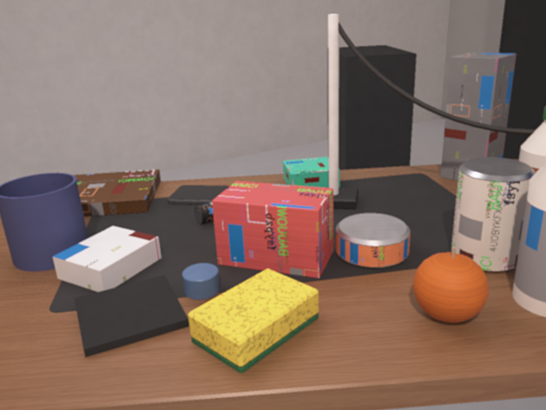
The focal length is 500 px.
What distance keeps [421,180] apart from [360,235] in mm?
311

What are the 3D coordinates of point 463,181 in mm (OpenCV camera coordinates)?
(201, -24, 526)

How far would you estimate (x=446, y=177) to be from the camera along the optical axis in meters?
0.823

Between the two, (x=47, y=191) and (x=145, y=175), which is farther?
(x=145, y=175)

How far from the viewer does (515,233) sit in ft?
1.699

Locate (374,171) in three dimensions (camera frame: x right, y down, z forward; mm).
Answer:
(178, -59, 875)

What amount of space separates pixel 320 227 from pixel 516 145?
2.234m

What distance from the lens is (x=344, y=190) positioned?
0.750 m

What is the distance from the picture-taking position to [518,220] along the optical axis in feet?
1.684

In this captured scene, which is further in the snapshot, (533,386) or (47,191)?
(47,191)

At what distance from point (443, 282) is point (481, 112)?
1.356ft

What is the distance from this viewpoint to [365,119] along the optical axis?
2444mm

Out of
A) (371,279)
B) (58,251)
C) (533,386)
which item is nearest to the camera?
(533,386)

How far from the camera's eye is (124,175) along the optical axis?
843 millimetres

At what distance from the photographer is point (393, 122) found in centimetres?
245.8

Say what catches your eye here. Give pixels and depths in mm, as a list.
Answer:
- box (307, 172): 788 mm
- can (490, 211): 511 mm
- tile (128, 314): 481 mm

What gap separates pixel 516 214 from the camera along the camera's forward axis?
51.0 cm

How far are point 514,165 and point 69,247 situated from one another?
1.638 ft
